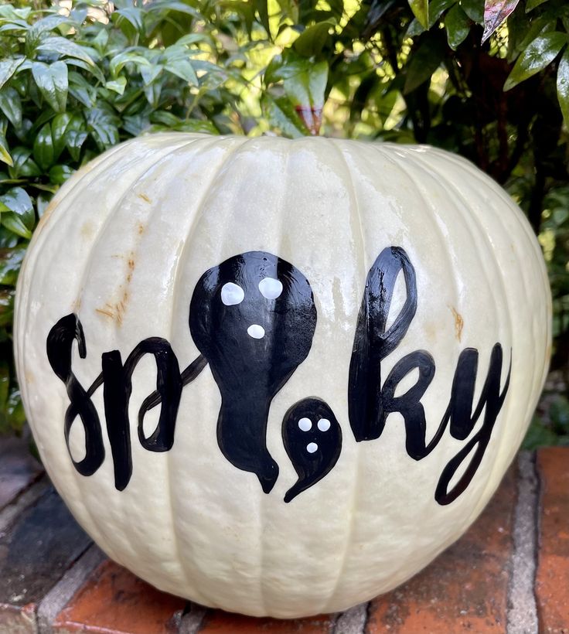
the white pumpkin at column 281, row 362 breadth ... 292 mm
